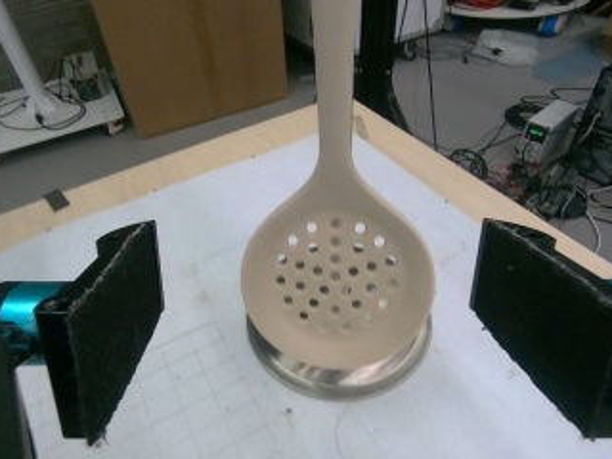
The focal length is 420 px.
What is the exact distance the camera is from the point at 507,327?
0.09 m

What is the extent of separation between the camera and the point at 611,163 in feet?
4.61

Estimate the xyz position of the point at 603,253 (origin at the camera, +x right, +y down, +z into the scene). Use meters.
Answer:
(0.853, 0.069, 1.261)

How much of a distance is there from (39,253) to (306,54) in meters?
2.33

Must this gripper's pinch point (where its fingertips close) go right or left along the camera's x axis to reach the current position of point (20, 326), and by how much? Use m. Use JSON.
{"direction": "left", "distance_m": 0.049}

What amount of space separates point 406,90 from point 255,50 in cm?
75.5

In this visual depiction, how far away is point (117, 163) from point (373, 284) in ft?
5.72

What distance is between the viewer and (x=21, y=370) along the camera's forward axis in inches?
12.39

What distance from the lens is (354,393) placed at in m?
0.29

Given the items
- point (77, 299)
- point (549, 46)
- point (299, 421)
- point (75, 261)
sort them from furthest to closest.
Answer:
point (549, 46), point (75, 261), point (299, 421), point (77, 299)

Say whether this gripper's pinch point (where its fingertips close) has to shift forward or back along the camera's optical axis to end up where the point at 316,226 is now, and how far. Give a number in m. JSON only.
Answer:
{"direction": "forward", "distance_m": 0.104}

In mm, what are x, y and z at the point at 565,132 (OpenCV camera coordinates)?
(899, -337, 1516)

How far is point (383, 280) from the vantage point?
22.5 cm

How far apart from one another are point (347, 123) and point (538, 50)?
2609mm

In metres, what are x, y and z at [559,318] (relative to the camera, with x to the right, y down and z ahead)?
(0.044, 0.016, 0.076)

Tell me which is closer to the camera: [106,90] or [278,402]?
[278,402]

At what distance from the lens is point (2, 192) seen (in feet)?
5.28

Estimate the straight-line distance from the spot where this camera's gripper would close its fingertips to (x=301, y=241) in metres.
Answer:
0.11

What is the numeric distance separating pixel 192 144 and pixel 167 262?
1.52 m

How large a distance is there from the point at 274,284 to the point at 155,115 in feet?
6.00

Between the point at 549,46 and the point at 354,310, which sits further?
the point at 549,46

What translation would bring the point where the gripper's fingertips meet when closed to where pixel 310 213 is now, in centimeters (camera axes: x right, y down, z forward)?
(0.2, -1.7, 10.0)

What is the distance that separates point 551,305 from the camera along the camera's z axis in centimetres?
7.8

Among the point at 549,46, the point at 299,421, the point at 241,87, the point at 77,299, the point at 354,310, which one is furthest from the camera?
the point at 549,46

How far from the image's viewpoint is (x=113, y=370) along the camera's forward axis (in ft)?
0.24

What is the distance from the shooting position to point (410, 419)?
28.1 centimetres

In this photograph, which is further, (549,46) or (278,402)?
(549,46)
